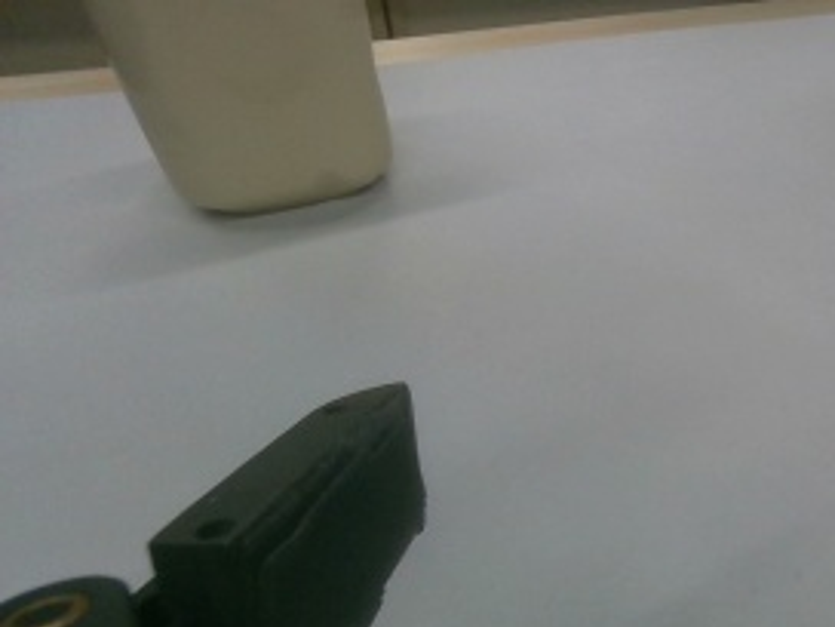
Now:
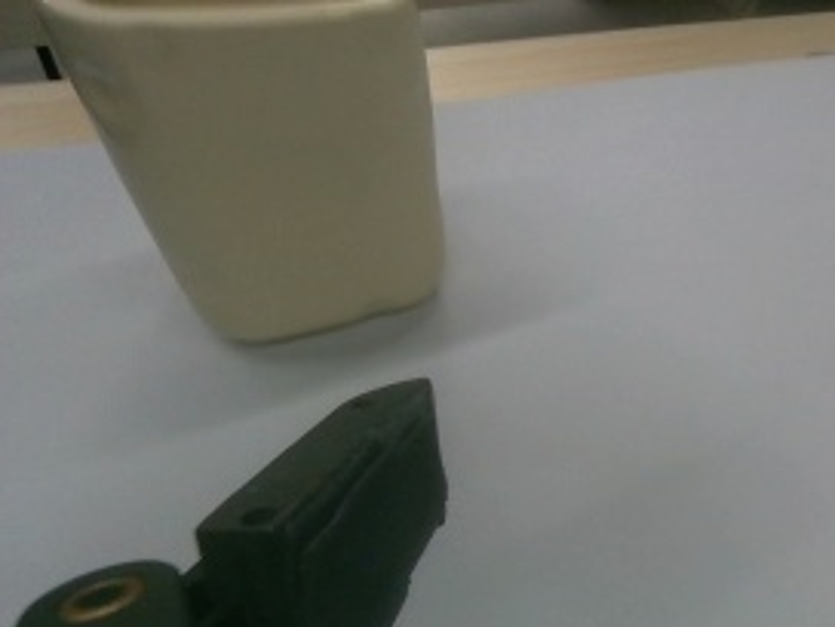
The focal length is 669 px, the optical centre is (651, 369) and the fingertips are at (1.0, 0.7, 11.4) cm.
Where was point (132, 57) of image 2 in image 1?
out of view
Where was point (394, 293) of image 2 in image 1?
[343, 170]
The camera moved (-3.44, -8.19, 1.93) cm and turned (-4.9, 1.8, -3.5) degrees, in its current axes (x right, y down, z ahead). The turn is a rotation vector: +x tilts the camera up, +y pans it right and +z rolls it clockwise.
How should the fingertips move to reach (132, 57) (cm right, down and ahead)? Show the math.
Same point in image 1: out of view, so can't triangulate
Depth by eye ≈ 15.1 cm
Right of the camera ≈ -11.9 cm
Down from the camera ≈ -7.1 cm
From the fingertips = (right, down, depth) - fingertips = (-11.9, -7.1, 15.1) - (1.0, 0.7, 11.4) = (-12.9, -7.8, 3.7) cm
Between the fingers? no
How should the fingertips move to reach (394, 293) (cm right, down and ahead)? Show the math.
Same point in image 1: (343, 170)
Lens distortion: small
Corrected for the turn = (343, 170) rotated by (4.9, -1.8, 3.5) degrees = (322, 82)
Parallax in y = 82 - 293 = -211 px
Pixels from centre = 82 - 369 = -287 px
Depth = (focal length · move down - pixels from centre · move ahead) / parallax = (669 · (-8.19) - (-287) · 1.93) / (-211) = (-5479.11 - (-553.91)) / (-211) = -4925.2 / (-211) = 23.3 cm
Right of the camera = (x - centre x) · depth / focal length = (394 - 651) · 23.3 / 669 = -9.0 cm
Down from the camera = (y - centre y) · depth / focal length = (293 - 369) · 23.3 / 669 = -2.6 cm
From the fingertips = (right, down, depth) - fingertips = (-9.0, -2.6, 23.3) - (1.0, 0.7, 11.4) = (-10.0, -3.3, 11.9) cm
Between the fingers? no
